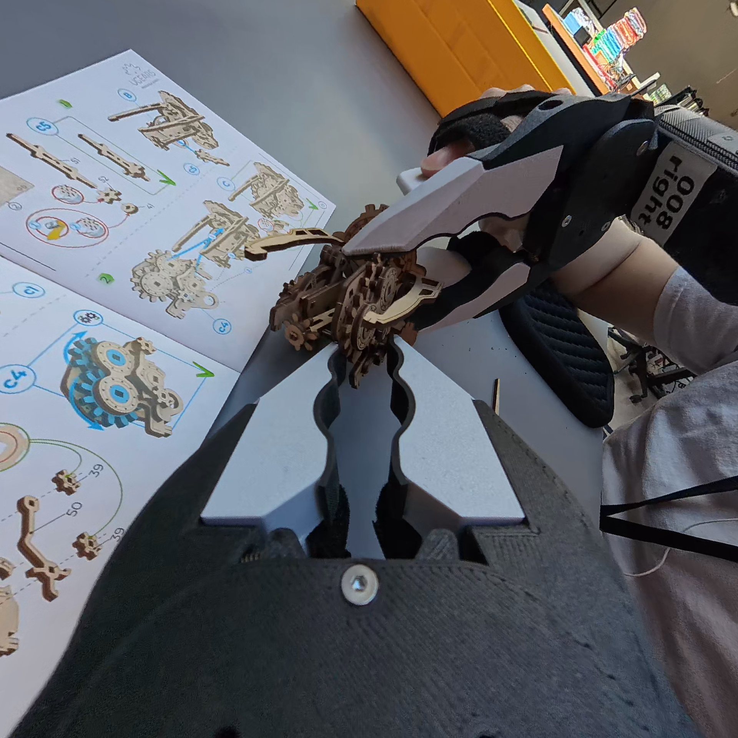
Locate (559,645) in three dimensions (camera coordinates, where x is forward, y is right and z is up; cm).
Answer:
(4.3, 2.7, -3.9)

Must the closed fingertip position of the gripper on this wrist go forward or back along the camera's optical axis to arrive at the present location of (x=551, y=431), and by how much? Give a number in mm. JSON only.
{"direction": "forward", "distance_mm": 131}

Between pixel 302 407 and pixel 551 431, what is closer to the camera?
pixel 302 407

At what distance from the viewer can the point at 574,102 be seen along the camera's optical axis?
4.67 inches

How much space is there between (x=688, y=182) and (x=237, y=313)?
8.58 inches

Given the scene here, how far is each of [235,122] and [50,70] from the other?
0.09 metres

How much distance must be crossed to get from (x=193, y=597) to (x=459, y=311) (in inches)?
6.53

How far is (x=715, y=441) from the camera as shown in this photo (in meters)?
0.28

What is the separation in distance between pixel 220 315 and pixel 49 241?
67 mm

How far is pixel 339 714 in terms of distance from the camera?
3.8 centimetres

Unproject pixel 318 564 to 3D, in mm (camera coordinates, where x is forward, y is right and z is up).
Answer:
(53, -9, -33)

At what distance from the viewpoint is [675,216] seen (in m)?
0.15

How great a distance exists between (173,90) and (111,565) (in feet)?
0.84

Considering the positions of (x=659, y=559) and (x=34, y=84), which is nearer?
(x=34, y=84)

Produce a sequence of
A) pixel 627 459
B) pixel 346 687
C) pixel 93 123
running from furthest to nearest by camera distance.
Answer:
pixel 627 459
pixel 93 123
pixel 346 687

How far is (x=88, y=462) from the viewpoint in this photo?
0.11 meters

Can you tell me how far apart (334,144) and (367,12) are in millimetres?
285

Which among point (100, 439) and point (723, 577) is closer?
point (100, 439)

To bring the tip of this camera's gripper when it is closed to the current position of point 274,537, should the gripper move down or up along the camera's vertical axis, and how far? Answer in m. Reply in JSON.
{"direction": "down", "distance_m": 0.047}

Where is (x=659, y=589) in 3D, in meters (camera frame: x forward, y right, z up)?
(0.245, 0.229, -0.174)

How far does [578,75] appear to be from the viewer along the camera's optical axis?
5.893 feet

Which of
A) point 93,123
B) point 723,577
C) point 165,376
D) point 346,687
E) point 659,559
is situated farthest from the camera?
point 659,559

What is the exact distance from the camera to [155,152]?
167 mm

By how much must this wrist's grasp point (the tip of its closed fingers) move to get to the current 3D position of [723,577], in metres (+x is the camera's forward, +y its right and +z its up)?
(0.071, 0.257, -0.165)

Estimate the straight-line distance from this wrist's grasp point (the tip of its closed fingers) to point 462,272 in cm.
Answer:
7.7

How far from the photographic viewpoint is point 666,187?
0.15 m

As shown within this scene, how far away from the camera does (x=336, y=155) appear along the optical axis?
25.7cm
